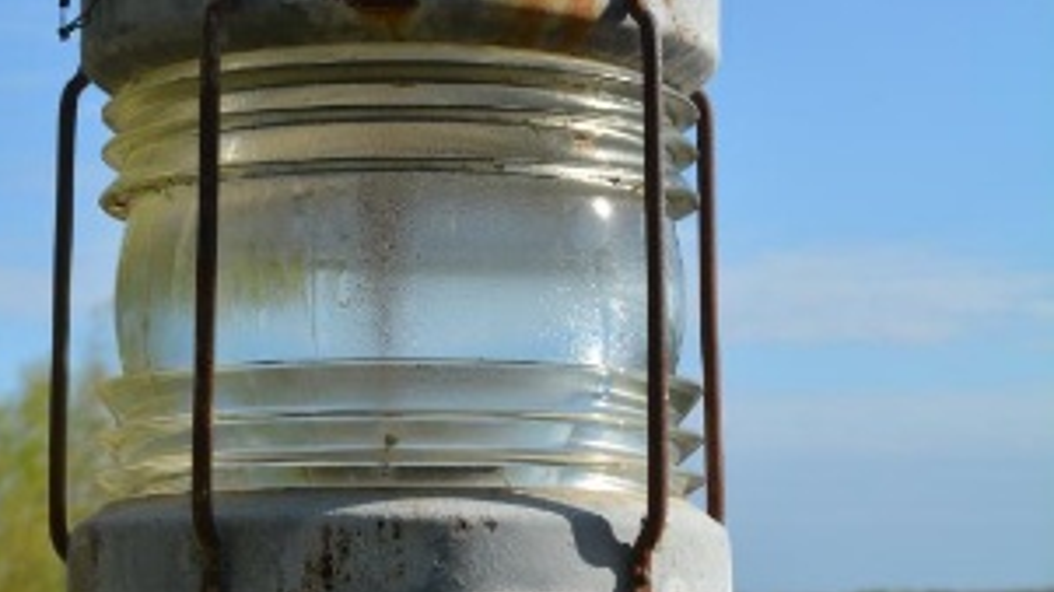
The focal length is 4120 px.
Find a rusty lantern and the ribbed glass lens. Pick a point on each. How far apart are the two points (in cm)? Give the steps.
Rusty lantern: at (397, 159), depth ≈ 129.8 cm
Ribbed glass lens: at (393, 271), depth ≈ 129.8 cm
Difference in the image plane ≈ 3.5 cm
Depth difference = 129.8 − 129.8 = 0.0 cm
Distance = √(difference in the image plane² + depth difference²) = √(3.5² + 0.0²) = 3.5 cm
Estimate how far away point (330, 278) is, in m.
1.297
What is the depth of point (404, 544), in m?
1.221
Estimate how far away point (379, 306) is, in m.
1.293
